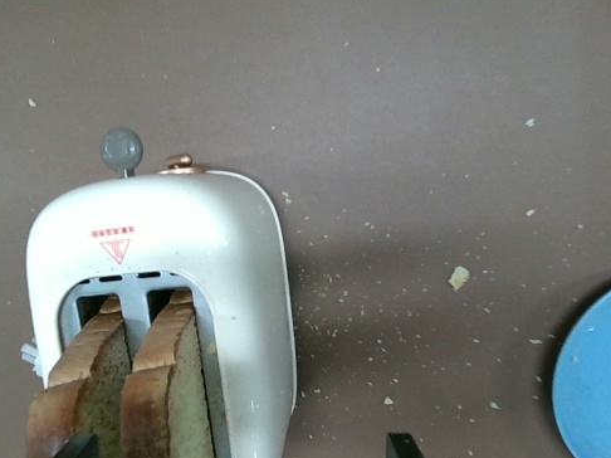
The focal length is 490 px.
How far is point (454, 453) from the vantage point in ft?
1.385

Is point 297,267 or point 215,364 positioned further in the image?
point 297,267

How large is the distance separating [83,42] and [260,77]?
0.153m

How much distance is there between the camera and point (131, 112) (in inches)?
16.03

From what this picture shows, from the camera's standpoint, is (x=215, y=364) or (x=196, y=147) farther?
(x=196, y=147)

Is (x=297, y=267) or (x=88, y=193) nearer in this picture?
(x=88, y=193)

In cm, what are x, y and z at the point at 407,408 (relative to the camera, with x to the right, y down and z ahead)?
(8.9, 15.6, 42.0)

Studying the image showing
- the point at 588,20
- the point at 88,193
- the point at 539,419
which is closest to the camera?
the point at 88,193

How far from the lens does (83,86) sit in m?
0.407

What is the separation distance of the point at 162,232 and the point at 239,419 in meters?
0.109

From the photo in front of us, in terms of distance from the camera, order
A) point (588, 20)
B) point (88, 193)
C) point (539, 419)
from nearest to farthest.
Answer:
point (88, 193)
point (588, 20)
point (539, 419)

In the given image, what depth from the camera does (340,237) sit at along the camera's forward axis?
16.10 inches

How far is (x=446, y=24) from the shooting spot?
39.0 cm

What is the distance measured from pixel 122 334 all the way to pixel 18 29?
30.6 cm

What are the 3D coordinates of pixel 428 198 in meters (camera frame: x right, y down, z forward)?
(0.098, -0.024, 0.402)

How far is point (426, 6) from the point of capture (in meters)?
0.389

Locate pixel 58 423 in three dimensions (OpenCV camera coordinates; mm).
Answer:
(-102, 80, 190)

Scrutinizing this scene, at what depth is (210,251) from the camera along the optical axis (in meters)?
0.250

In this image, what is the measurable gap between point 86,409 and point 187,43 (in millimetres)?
302

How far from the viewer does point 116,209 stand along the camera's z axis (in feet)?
0.821

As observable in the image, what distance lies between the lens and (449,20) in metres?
0.389

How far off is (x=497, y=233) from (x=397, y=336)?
11.6 centimetres

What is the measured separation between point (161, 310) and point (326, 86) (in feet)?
0.743
